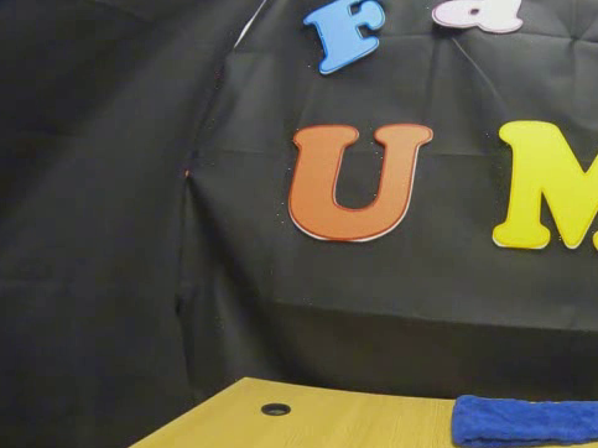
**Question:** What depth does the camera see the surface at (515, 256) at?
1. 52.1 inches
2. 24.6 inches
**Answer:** 2

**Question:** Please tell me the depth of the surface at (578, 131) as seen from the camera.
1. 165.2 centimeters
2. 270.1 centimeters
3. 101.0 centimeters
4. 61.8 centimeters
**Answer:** 4

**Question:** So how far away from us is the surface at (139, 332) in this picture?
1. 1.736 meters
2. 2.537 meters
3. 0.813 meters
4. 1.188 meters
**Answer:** 3

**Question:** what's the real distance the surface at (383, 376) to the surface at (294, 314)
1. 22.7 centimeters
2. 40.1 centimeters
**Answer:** 1

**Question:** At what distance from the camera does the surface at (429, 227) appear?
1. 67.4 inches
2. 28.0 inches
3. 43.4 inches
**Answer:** 2

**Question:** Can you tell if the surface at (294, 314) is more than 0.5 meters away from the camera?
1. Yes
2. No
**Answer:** 1

